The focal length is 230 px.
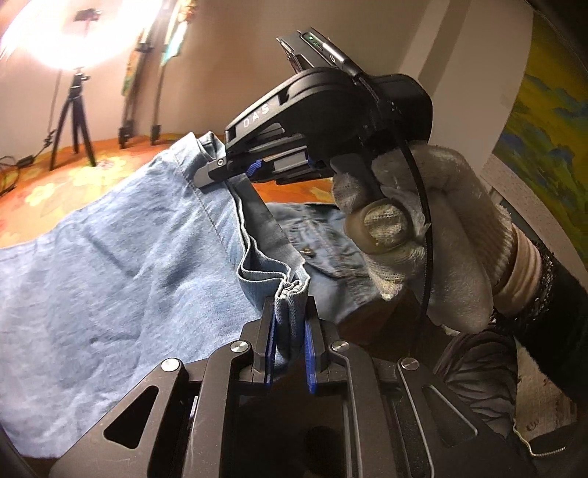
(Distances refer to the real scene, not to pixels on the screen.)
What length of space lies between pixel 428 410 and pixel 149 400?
7.9cm

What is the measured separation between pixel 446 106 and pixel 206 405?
1484 millimetres

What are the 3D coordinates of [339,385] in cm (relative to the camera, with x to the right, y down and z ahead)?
(1.5, 4.4, 6.0)

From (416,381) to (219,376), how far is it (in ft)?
0.19

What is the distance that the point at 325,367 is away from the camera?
0.07 metres

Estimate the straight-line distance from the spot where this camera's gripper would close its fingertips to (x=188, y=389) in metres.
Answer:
0.08

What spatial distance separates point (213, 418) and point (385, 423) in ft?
0.14

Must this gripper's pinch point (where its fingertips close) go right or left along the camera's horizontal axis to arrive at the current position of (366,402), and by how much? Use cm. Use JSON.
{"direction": "right", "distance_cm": 2.0}

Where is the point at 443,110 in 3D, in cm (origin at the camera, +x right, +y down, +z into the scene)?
(86.5, -75.9, 90.5)

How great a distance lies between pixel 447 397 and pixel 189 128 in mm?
630

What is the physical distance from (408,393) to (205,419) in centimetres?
5.5

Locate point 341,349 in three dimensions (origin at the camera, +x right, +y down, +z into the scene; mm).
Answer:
(17, 36, 69)

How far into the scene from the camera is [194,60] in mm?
362

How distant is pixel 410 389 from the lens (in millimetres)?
49

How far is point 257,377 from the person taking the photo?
0.06 meters

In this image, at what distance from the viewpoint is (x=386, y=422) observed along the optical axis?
39 millimetres

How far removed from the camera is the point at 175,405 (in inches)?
1.79

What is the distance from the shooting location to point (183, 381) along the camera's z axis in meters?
0.05

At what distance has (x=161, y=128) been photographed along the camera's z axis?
0.44 m

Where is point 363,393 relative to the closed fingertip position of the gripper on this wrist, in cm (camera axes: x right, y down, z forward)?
(2.0, 0.6, -8.1)

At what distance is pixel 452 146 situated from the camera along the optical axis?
97.2 centimetres
